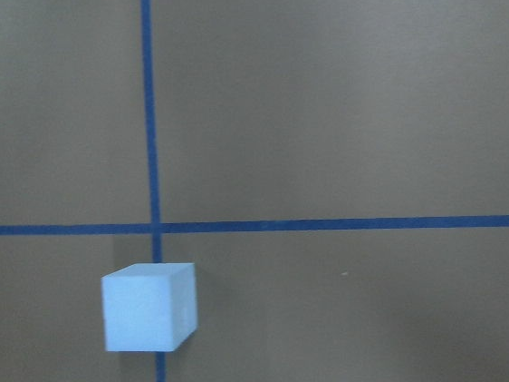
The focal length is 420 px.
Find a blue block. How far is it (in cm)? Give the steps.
Position in the image: (148, 299)
Opposite edges: (103, 307), (196, 307)
Size in the image = 196 - 103 = 93 px
Real size: about 7.9 cm
Depth = focal length * real size / size in the image = 420 * 7.9 / 93 = 35.7 cm
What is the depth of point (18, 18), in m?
0.441
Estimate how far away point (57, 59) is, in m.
0.432
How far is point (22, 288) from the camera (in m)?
0.423
